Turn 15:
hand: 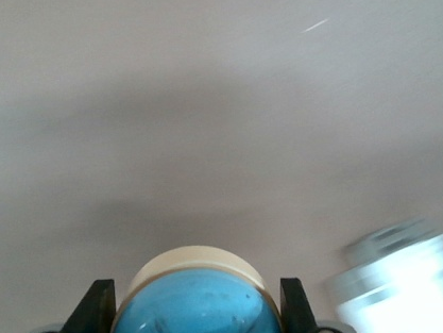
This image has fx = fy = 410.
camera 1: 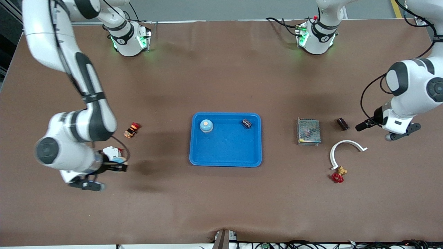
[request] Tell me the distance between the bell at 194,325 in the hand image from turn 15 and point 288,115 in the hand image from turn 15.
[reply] 17.0 cm.
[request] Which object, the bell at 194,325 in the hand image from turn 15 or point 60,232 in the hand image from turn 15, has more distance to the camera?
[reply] Point 60,232 in the hand image from turn 15.
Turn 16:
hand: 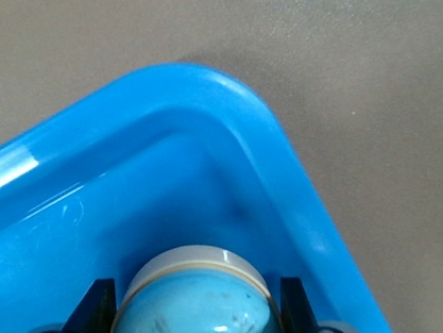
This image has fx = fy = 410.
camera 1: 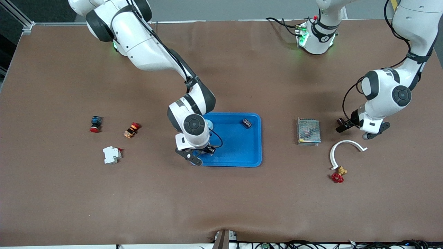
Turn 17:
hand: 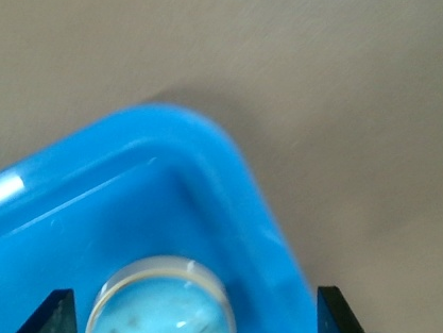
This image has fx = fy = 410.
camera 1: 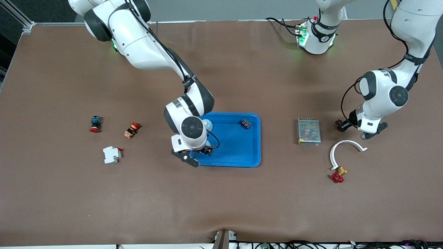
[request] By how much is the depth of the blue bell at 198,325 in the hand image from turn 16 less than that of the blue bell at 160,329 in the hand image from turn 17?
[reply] 3.1 cm.
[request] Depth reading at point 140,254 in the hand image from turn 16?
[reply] 16.4 cm.
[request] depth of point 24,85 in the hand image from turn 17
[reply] 17.2 cm.
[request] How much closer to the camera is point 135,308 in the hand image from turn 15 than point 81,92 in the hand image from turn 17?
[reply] 4.1 cm.
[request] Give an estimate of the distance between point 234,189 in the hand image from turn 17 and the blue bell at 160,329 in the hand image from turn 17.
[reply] 5.9 cm.
